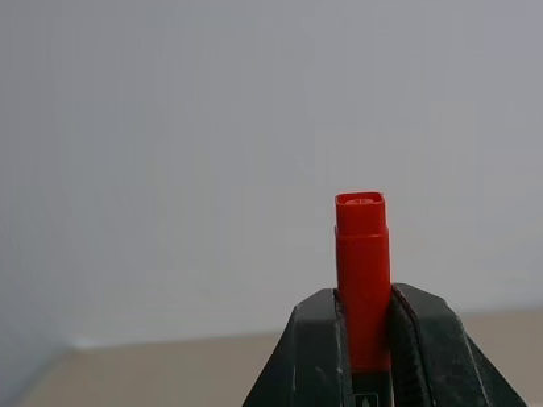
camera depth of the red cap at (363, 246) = 9.2 cm
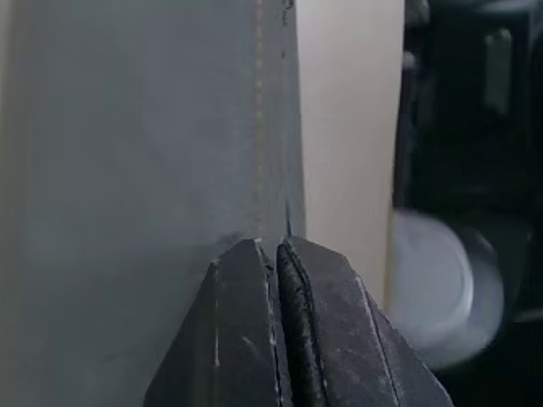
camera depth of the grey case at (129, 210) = 9.9 cm
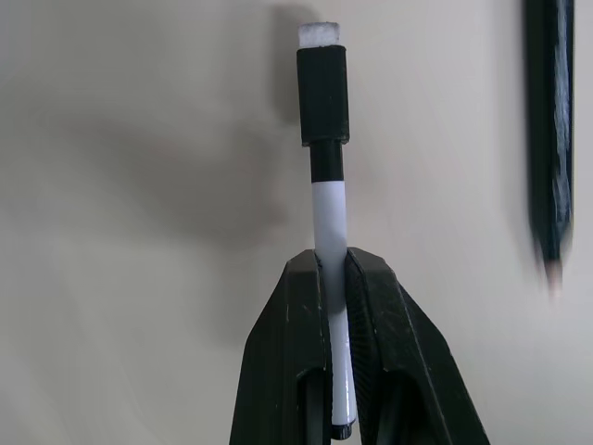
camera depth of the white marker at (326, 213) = 9.4 cm
